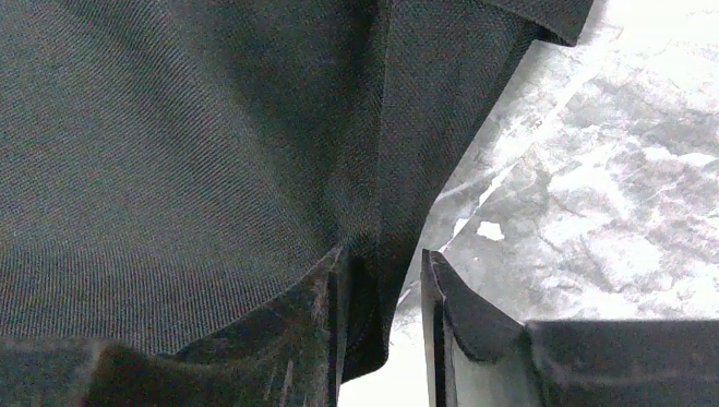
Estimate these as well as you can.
Prompt: Estimate the camera's range to the spot at pixel (39, 213). In inches, please.
Response: Around 6.0 inches.

Prompt: What's the depth of the spot at pixel (358, 346) in this frame (inches)?
Response: Around 5.5 inches.

Prompt: What is the distance between the camera and the spot at pixel (647, 241) (inches)?
Response: Around 5.4 inches.

